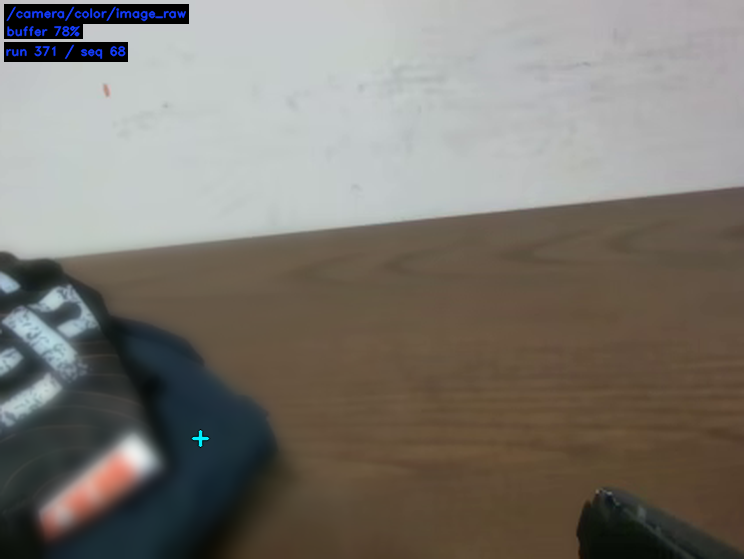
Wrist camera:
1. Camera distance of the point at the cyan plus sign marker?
roughly 25.4cm
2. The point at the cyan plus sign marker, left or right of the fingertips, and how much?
4.9cm to the left
